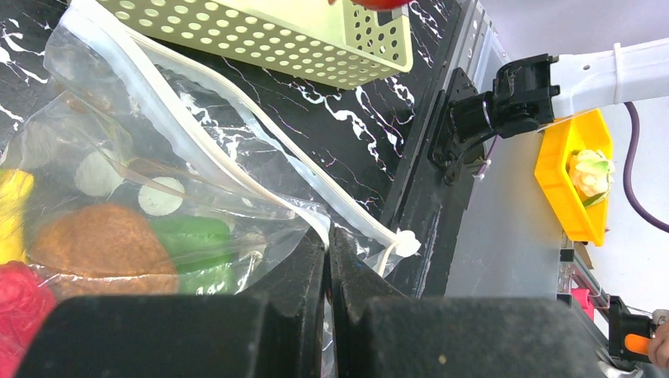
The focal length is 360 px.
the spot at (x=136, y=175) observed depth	234 mm
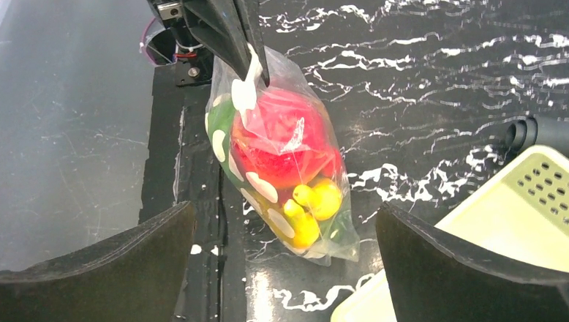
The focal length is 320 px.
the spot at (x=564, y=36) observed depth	481 mm
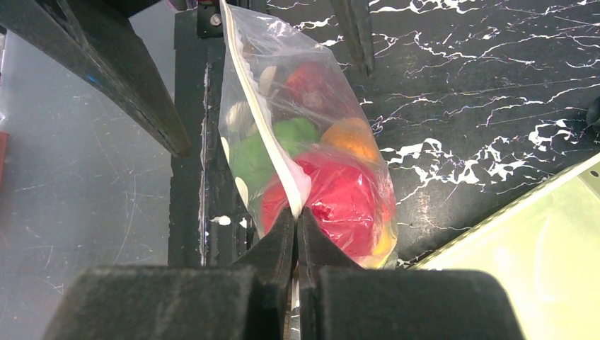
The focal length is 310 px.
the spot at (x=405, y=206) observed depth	363 mm
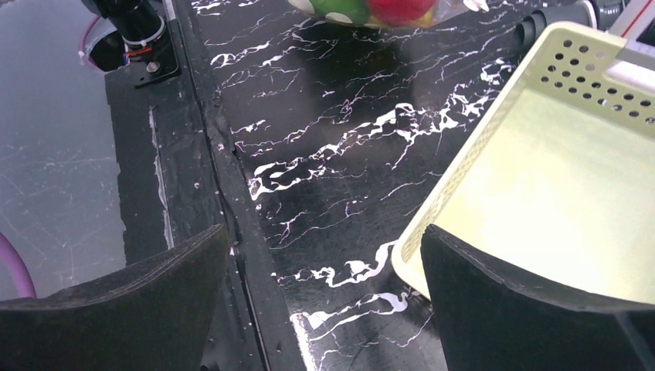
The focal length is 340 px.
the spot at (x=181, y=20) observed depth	531 mm
